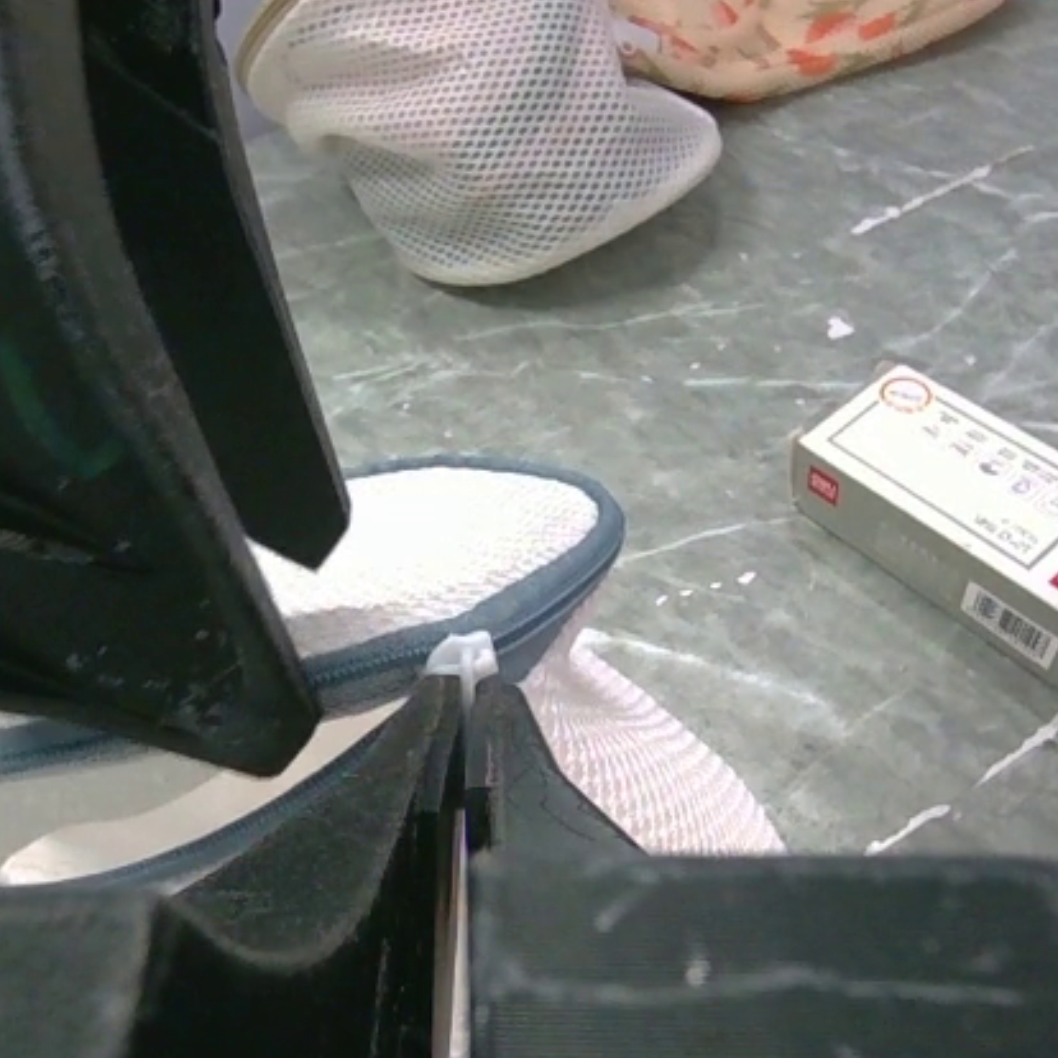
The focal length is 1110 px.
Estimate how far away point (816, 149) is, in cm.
53.6
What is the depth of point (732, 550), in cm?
39.3
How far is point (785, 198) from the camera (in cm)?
51.6
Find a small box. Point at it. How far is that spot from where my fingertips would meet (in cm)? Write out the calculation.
Where the fingertips would meet: at (472, 712), depth ≈ 14.9 cm
Small box: at (980, 514), depth ≈ 34.5 cm
Ahead = object depth - fingertip depth = 34.5 - 14.9 = 19.6 cm
Right of the fingertips ≈ 15.1 cm
Down from the fingertips ≈ -3.7 cm
Straight-line distance = sqrt(ahead^2 + right^2 + down^2) = sqrt(19.6^2 + 15.1^2 + (-3.7)^2) = 25.0 cm
